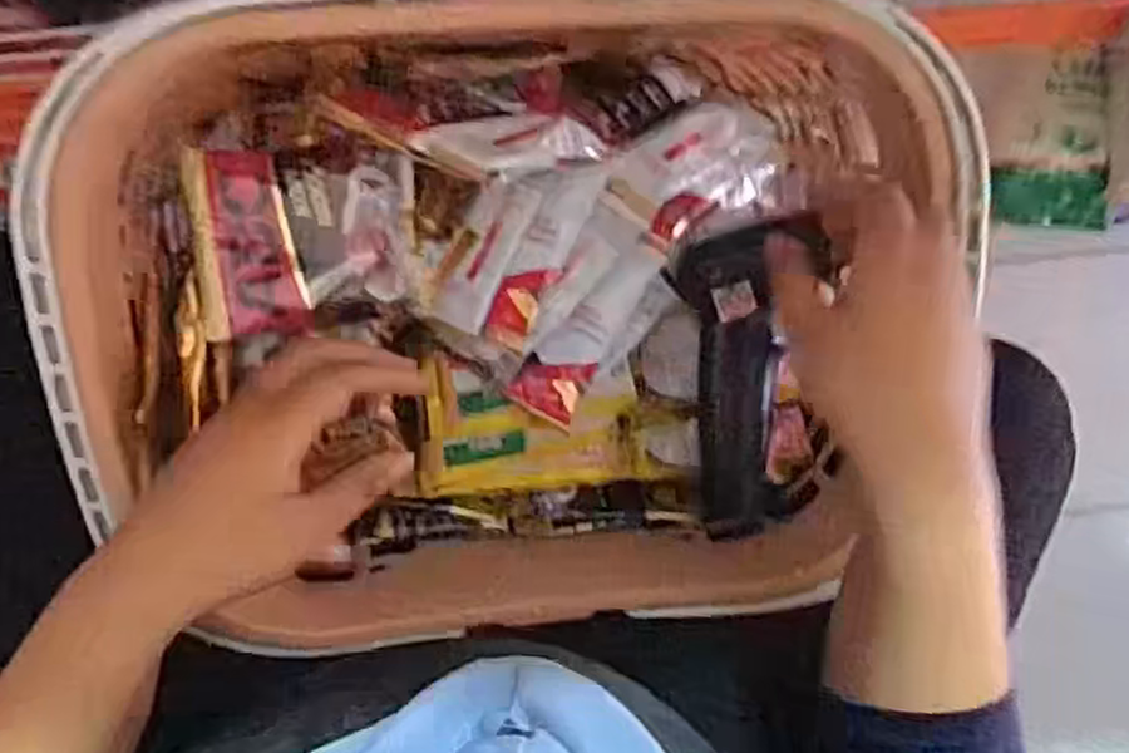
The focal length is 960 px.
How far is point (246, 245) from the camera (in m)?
0.442
